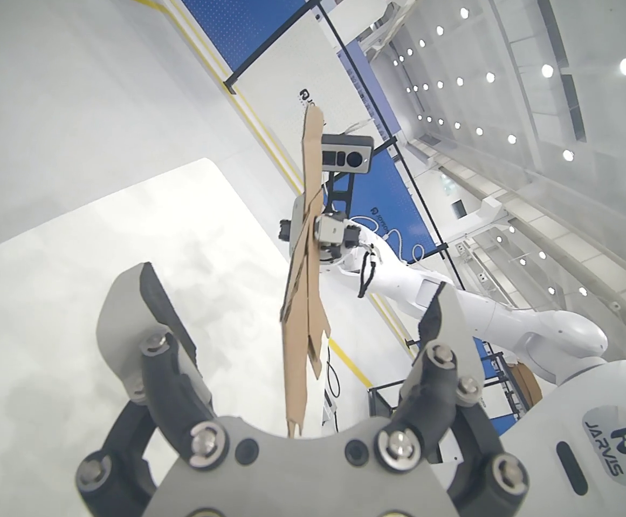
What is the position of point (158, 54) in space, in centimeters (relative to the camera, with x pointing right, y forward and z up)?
(-111.8, 179.9, 148.8)

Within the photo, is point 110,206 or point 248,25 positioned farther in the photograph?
point 248,25

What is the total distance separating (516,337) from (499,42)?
5.342 m

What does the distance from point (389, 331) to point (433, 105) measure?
5636 millimetres

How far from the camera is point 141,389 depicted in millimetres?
70

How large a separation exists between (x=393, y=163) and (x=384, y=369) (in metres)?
2.181

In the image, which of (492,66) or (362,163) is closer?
(362,163)

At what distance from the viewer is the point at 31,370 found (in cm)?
20.2

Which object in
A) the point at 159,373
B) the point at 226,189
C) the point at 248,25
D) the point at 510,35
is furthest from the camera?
the point at 510,35

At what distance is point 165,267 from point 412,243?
3.116 metres

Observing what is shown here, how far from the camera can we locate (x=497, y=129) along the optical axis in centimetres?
487.4

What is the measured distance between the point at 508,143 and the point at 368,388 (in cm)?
527.5

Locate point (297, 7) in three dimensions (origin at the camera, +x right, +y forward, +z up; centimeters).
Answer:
(-13.5, 225.9, 222.9)

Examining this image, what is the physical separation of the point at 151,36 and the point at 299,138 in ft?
4.884

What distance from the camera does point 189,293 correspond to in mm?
401

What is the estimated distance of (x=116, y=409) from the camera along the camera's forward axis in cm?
24.9

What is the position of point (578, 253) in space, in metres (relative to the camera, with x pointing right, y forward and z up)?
(4.263, 4.006, 0.092)

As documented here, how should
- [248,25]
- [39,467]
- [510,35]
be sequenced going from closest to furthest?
[39,467]
[248,25]
[510,35]

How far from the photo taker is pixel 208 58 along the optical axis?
2.547m

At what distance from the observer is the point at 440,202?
5887mm

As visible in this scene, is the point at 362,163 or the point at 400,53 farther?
the point at 400,53

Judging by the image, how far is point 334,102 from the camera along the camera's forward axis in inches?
101.81

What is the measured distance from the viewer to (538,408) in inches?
15.68
